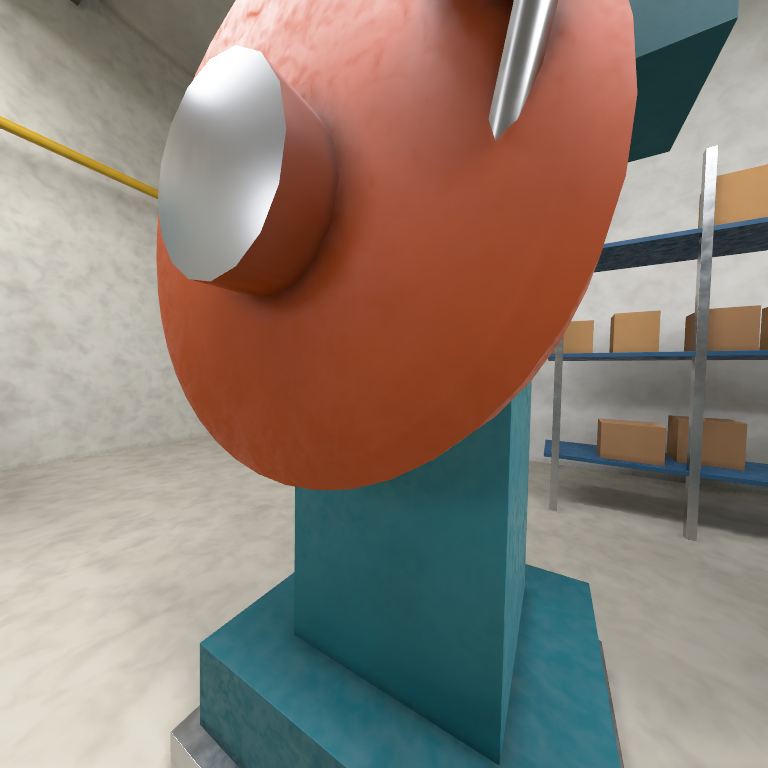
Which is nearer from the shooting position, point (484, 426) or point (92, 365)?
point (484, 426)

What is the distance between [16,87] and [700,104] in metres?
6.539

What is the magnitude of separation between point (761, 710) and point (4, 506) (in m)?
4.086

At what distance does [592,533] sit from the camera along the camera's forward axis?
1.905 m

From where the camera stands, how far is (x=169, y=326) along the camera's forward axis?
24.14 inches

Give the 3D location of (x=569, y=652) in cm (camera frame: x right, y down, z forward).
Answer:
(47.6, 68.9, 75.7)

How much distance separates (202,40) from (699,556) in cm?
705.0

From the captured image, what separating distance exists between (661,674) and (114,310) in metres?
5.263

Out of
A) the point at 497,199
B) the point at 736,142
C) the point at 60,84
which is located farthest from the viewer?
the point at 60,84

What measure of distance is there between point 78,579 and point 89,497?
1.233m

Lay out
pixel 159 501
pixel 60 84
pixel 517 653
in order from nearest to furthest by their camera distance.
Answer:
pixel 517 653
pixel 159 501
pixel 60 84

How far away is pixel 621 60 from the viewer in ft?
0.834

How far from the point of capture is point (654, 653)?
108.1 cm

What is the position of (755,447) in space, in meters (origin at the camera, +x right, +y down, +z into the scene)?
(3.307, 0.565, 2.625)

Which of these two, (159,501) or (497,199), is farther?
(159,501)

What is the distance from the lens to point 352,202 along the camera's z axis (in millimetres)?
361

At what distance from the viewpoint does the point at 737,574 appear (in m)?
1.528

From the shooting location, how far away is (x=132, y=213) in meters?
3.681

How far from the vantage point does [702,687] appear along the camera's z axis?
96.4 centimetres

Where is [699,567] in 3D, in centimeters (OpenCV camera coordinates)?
(169.0, 98.3, 158.0)

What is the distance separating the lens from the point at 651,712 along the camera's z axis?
35.01 inches

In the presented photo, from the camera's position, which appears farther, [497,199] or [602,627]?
[602,627]

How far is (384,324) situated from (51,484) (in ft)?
12.267
